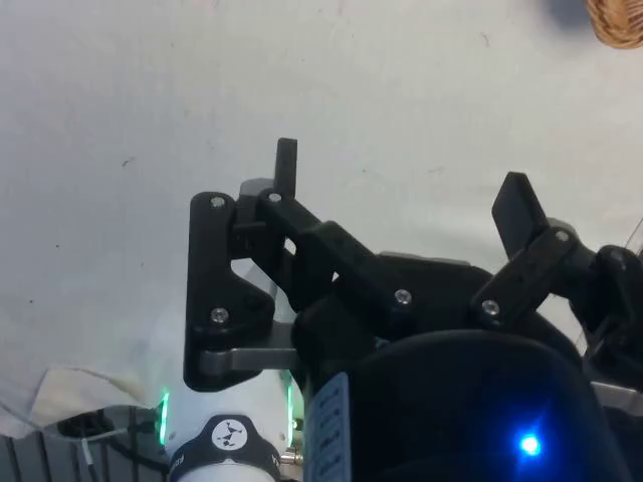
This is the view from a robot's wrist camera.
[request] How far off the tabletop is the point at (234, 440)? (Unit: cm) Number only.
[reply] 12.4
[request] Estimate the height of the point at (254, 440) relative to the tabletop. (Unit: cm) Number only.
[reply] 11.9
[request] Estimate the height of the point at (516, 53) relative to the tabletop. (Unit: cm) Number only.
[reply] 0.0
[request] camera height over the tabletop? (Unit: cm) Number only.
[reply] 51.8
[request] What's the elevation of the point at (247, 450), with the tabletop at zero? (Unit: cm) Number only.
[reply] 13.6
